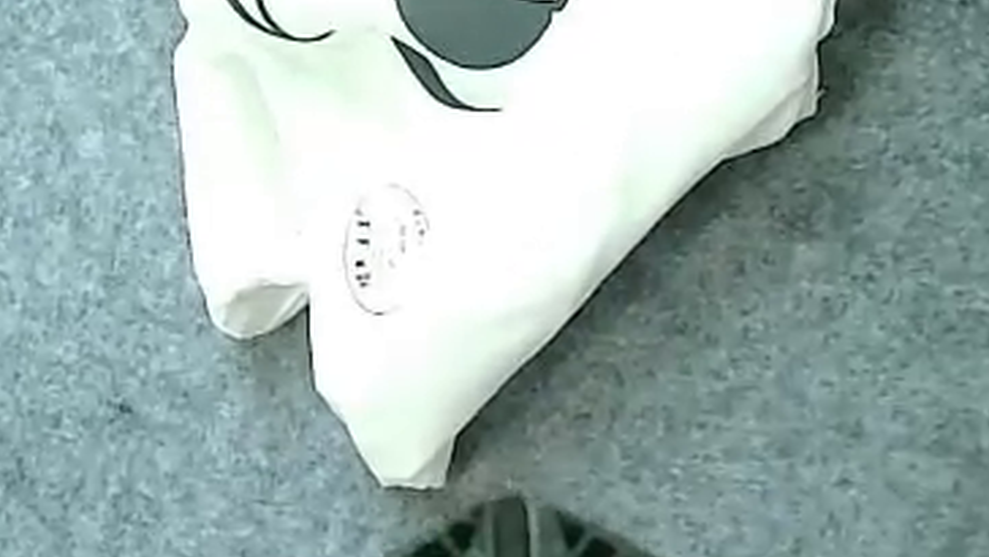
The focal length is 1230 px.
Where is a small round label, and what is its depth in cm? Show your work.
Pixel: (387, 229)
Endpoints: (360, 306), (402, 188)
Span in the image = sqrt((402 - 360)**2 + (306 - 188)**2) = 125 px
Physical span ~ 2.5 cm
Distance = focal length * physical span / span in the image = 1230 * 2.5 / 125 = 24.6 cm
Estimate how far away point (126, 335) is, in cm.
28.2
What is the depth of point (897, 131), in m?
0.245
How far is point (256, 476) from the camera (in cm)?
27.0
